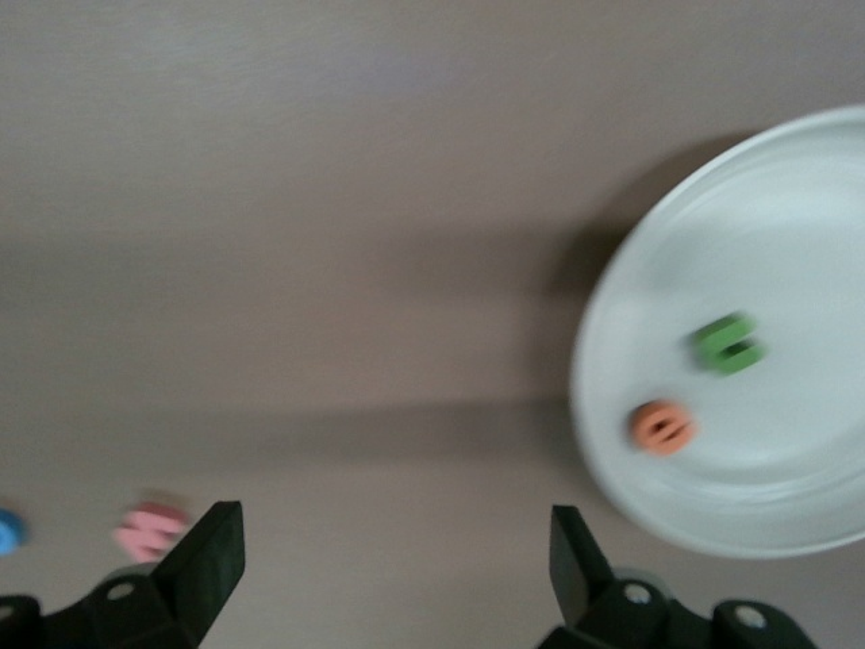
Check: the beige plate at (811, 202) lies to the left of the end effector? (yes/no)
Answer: No.
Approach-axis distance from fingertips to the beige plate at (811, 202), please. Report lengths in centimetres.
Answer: About 6.0 centimetres along the axis.
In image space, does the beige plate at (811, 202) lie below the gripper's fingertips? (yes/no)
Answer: No.
